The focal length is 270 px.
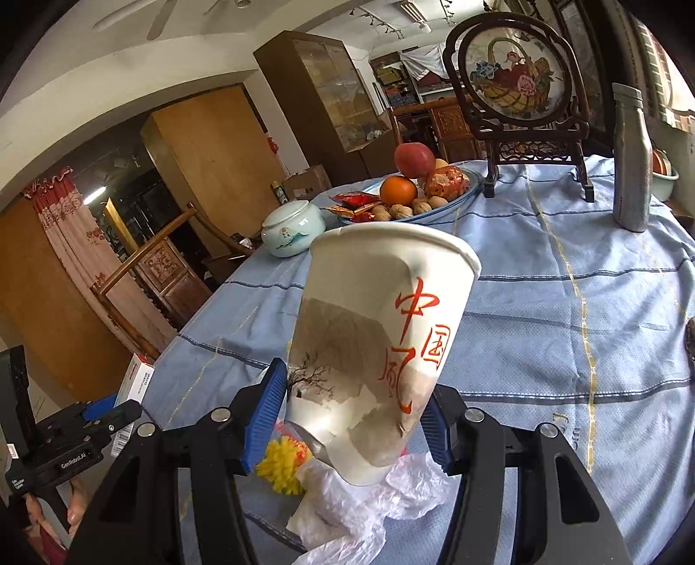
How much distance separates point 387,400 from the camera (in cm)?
8.6

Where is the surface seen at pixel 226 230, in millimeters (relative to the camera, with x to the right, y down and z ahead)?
(-989, -526, 1952)

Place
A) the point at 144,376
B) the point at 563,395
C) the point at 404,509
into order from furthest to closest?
the point at 144,376, the point at 563,395, the point at 404,509

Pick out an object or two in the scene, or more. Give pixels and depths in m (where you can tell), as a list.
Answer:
- steel bottle (630, 165)
- paper cup (378, 343): 0.088 m

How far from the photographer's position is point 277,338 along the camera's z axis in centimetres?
35.0

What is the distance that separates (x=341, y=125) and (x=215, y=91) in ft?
4.111

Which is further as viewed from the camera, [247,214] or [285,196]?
[285,196]

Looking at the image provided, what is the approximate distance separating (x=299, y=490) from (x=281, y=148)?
109.24 inches

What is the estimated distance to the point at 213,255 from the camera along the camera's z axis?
2.172 m

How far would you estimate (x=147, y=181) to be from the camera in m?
2.779

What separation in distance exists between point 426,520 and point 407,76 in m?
5.522

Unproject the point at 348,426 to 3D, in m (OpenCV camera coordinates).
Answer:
(-0.001, 0.048, 0.091)

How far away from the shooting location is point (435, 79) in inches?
133.19

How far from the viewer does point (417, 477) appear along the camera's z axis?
0.446 ft

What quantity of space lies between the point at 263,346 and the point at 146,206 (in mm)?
4034

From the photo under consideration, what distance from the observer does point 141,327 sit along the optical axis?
4.353ft

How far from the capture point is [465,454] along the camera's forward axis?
0.064 meters

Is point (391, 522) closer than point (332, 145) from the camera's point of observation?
Yes
